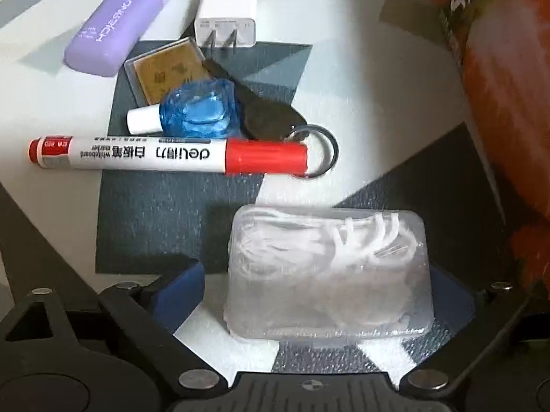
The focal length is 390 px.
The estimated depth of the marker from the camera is 179 millimeters.
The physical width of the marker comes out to 16 millimeters.
